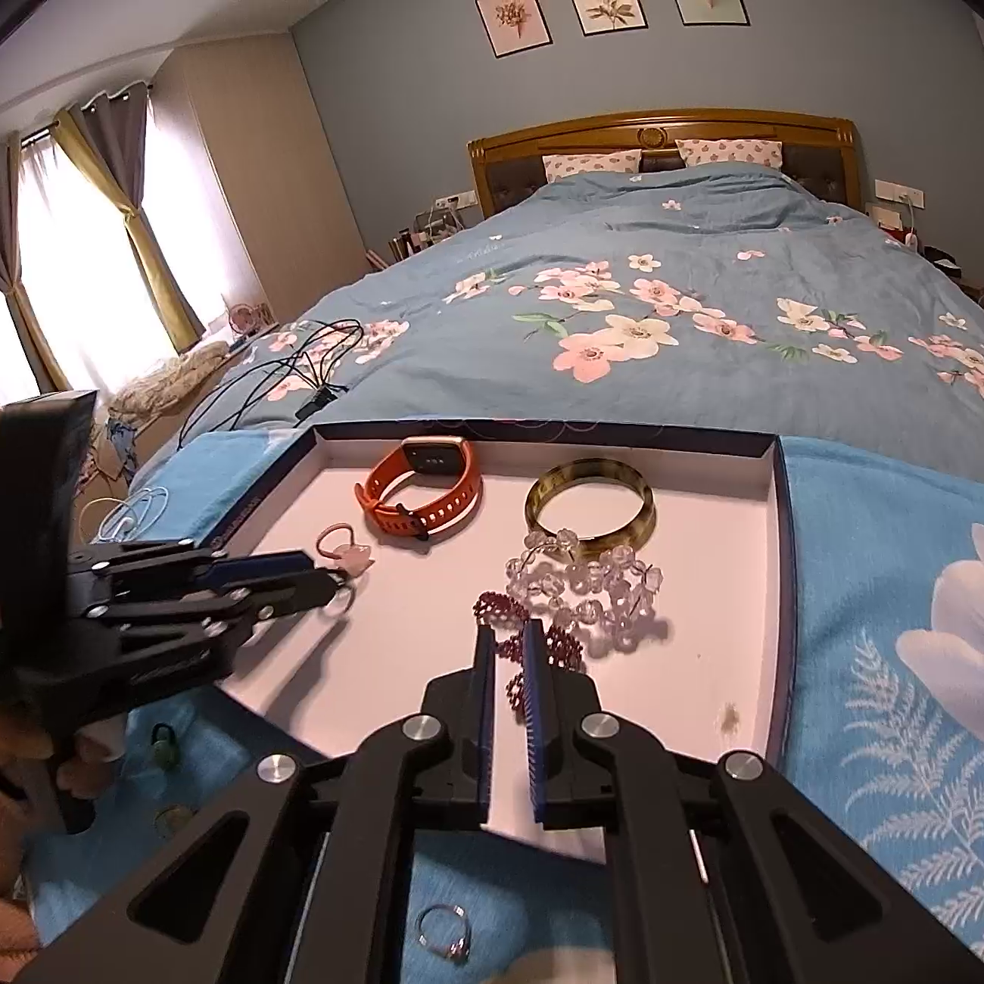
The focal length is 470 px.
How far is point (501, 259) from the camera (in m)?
0.84
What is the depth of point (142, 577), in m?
0.17
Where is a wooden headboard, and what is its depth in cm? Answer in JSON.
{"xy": [521, 162], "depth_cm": 167.9}
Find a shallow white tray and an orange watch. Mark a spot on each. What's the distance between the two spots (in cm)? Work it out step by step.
Shallow white tray: pixel (328, 678), depth ~ 18.9 cm
Orange watch: pixel (420, 456), depth ~ 26.7 cm
Gap across the image ~ 11.3 cm
Depth gap = 26.7 - 18.9 = 7.8 cm
Straight-line distance = sqrt(gap across the image**2 + depth gap**2) = sqrt(11.3**2 + 7.8**2) = 13.7 cm
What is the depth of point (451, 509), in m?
0.24
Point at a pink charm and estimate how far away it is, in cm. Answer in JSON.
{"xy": [353, 555], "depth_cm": 23.1}
